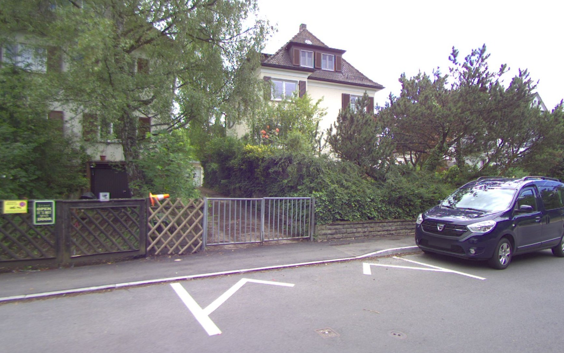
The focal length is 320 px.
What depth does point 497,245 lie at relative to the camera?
630 cm

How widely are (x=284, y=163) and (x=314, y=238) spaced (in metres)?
3.01

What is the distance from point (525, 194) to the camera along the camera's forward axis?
6.97m

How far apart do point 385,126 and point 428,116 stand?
1680 millimetres

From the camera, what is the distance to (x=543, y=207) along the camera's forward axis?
7451 mm

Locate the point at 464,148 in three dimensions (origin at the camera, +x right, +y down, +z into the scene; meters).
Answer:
(6.32, -0.93, 11.36)

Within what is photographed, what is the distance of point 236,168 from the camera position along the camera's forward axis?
16139 millimetres

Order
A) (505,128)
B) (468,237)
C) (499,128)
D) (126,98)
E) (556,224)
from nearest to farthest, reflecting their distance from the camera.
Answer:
(468,237) → (126,98) → (556,224) → (499,128) → (505,128)

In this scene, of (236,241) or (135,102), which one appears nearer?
(236,241)

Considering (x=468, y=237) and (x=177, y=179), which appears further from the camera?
(x=177, y=179)

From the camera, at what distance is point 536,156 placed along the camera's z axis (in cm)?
1288

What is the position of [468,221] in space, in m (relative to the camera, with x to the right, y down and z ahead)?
(3.63, 0.85, 6.36)

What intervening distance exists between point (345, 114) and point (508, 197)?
4.92 metres

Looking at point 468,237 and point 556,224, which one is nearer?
point 468,237

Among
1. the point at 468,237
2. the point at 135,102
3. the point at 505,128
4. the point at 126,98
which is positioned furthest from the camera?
the point at 505,128

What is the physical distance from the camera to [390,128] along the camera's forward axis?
11.6m

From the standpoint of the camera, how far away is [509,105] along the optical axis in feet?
36.7

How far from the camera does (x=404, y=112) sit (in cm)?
1019

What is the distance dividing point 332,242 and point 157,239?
414 cm

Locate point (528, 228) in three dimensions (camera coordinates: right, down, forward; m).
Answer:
(5.24, 1.07, 6.97)

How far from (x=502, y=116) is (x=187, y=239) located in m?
12.2

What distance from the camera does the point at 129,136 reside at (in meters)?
9.91

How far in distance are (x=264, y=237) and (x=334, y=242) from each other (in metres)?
1.84
